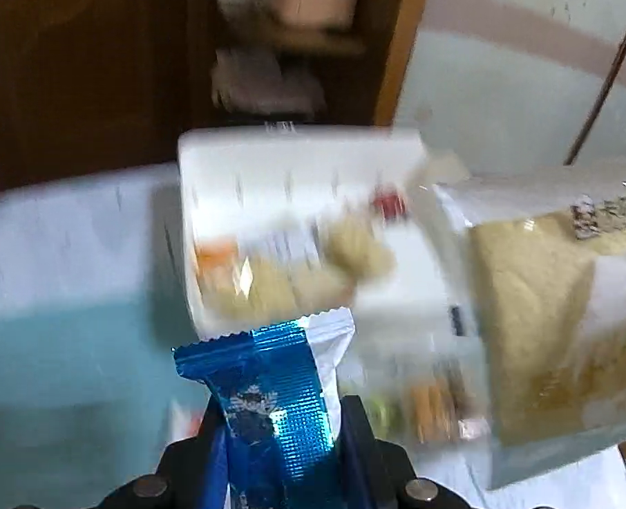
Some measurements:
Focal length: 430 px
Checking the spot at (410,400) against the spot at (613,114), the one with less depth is the spot at (410,400).
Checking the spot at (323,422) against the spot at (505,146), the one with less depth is the spot at (323,422).
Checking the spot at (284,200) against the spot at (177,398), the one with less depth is the spot at (177,398).
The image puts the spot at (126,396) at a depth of 13.0 inches.
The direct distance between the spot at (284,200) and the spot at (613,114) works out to 53.3 inches.
